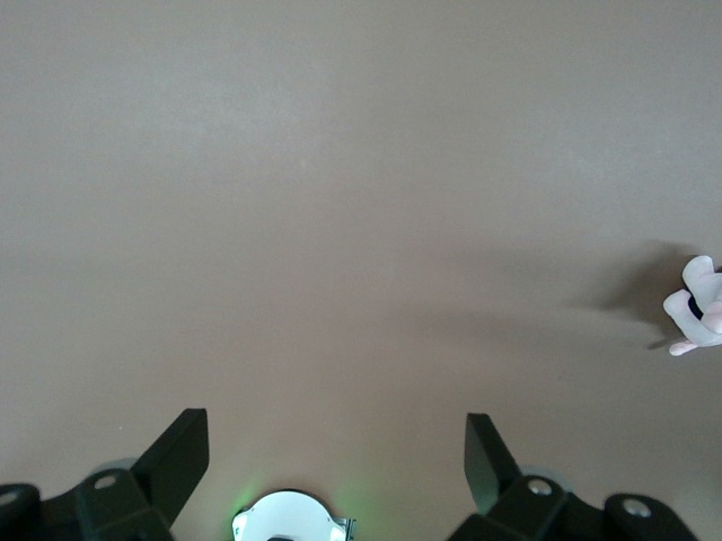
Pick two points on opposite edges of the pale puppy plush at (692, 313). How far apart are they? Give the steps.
Real span: about 12.5 cm
Endpoints: (692, 259), (692, 348)
Span in the image = 348 - 259 = 89 px
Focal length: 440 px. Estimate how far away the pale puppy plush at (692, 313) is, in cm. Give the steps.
Depth = focal length * real span / span in the image = 440 * 12.5 / 89 = 61.8 cm
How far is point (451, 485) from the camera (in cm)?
69.7
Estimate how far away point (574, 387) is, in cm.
65.7
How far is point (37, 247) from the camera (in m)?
0.629
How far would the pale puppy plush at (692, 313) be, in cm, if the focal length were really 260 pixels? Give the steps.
Depth = focal length * real span / span in the image = 260 * 12.5 / 89 = 36.5 cm
